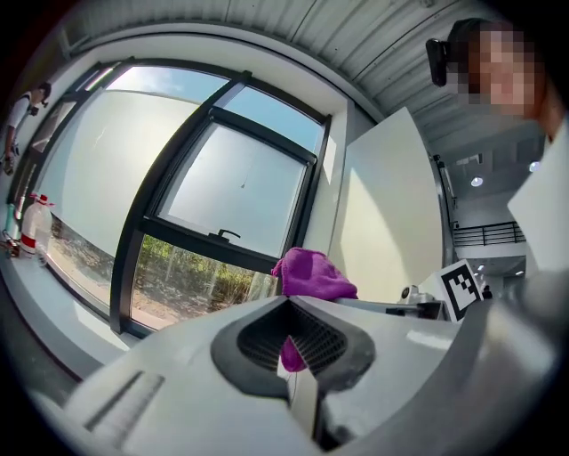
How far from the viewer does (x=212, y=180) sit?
72.7 centimetres

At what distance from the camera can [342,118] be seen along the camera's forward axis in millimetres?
834

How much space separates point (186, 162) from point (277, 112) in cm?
86.8

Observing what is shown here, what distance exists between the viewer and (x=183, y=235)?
2.027 ft

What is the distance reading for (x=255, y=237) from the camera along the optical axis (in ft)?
2.634

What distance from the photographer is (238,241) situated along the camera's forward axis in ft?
2.498

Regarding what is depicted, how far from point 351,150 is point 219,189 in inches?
31.66

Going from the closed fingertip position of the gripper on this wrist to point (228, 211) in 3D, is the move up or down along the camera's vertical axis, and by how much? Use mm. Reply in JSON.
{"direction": "up", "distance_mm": 152}

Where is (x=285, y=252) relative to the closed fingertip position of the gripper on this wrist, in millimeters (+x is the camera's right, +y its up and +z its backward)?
(1, -94, -691)

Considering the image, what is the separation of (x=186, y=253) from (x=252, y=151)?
31.02 inches

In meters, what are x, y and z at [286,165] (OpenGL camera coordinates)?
(0.017, 0.462, -0.927)

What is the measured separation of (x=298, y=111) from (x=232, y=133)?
0.714m

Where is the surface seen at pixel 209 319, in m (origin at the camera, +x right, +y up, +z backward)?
(-0.044, -0.054, -0.064)

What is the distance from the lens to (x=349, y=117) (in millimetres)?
795

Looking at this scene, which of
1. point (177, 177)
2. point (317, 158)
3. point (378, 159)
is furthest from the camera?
point (317, 158)

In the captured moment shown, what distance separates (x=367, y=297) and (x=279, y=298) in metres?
0.386

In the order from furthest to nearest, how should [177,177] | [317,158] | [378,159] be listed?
[317,158] → [177,177] → [378,159]

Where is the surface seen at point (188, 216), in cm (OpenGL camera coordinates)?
(-54.4, 6.4, -66.0)

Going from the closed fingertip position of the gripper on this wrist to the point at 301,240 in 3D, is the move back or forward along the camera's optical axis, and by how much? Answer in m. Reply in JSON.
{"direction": "forward", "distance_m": 0.719}

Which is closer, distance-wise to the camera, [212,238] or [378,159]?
[378,159]

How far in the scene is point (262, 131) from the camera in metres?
0.819

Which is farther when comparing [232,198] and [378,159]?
[232,198]

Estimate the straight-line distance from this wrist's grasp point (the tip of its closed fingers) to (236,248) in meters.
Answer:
0.673

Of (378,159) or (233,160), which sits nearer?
(378,159)

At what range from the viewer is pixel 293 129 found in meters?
0.998

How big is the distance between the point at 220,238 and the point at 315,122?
1.333 metres

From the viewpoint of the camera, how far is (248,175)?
815mm
